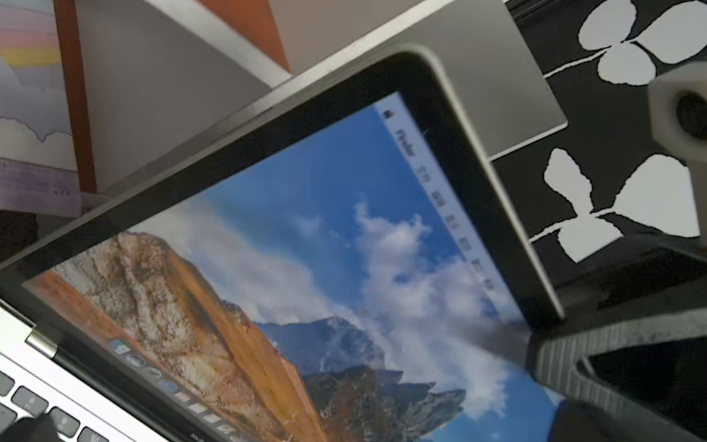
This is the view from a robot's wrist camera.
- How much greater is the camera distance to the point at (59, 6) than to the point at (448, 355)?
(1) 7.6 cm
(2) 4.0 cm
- (2) 4.0 cm
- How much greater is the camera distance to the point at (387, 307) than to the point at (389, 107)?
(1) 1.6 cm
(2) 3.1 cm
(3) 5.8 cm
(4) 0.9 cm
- (3) 5.8 cm
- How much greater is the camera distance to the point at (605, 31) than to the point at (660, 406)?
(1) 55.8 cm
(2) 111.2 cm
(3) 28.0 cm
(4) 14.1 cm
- (1) 55.8 cm
